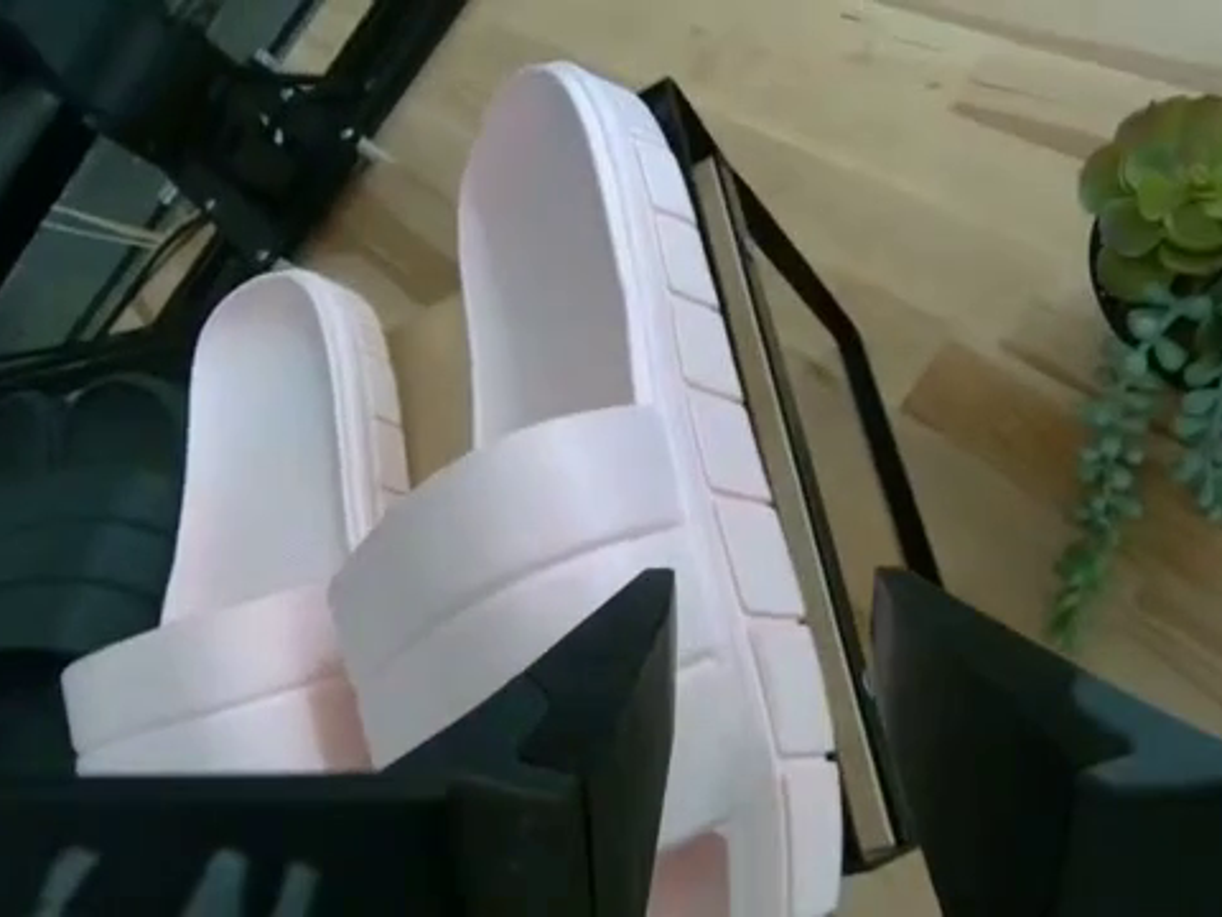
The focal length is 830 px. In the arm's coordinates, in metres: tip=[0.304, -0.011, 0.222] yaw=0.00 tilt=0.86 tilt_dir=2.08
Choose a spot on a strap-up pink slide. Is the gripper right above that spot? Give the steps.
Strap-up pink slide: at (607, 485)
Spot straight below the gripper: (1049, 710)
Gap right in the picture ≈ -0.044 m
Gap up in the picture ≈ 0.029 m
Picture right, in the arm's axes = (cos(yaw), sin(yaw)) = (cos(0.00), sin(0.00)) = (1.000, 0.000)
Picture up, in the arm's axes = (-sin(yaw), cos(yaw)) = (0.000, 1.000)
Move = gap right × picture right + gap up × picture up = -0.044 × (1.000, 0.000) + 0.029 × (0.000, 1.000) = (-0.044, 0.029) m
Target = tip + move = (0.304, -0.011) + (-0.044, 0.029) = (0.260, 0.018) m
Distance to move = √((-0.044)² + 0.029²) = 0.053 m
Lined up (within 0.02 m)? 0.053 ≥ 0.02, so no
